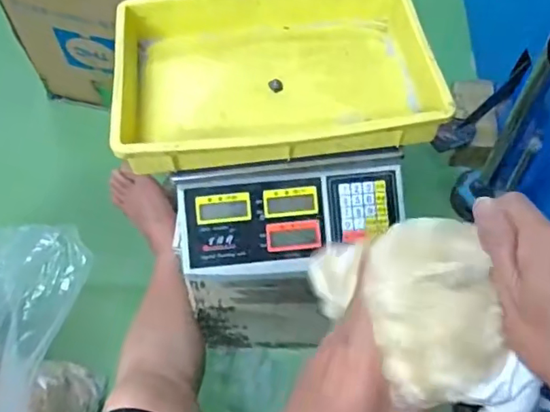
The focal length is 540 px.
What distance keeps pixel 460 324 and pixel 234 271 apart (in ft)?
1.225

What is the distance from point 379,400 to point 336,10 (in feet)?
1.688

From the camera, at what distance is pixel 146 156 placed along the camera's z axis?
1.851ft

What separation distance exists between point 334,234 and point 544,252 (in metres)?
0.315

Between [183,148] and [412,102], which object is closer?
[183,148]

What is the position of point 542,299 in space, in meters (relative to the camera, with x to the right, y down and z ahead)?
(0.162, 0.056, 0.326)

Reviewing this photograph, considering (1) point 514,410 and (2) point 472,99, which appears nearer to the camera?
(1) point 514,410

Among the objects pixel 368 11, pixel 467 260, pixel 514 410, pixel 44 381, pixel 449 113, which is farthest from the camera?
pixel 44 381

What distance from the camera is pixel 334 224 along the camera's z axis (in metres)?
0.629

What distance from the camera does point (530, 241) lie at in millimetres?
334

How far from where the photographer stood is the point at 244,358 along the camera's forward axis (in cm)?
99.0

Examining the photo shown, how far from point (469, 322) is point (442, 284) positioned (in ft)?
0.098

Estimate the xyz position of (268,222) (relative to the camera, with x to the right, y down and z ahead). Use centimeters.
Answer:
(-0.7, 1.8, 62.9)

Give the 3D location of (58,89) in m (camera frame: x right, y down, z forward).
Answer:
(-0.508, -0.274, 1.274)

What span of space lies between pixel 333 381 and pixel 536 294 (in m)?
0.138

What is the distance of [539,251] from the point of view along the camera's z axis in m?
0.330

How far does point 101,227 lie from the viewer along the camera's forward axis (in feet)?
4.887

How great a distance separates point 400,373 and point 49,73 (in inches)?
45.21

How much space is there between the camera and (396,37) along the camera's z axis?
0.693m

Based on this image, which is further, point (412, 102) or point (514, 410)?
point (412, 102)

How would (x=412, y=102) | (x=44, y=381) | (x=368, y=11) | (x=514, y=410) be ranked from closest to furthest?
1. (x=514, y=410)
2. (x=412, y=102)
3. (x=368, y=11)
4. (x=44, y=381)

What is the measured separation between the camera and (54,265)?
729 mm

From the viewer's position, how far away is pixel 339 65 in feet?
2.160
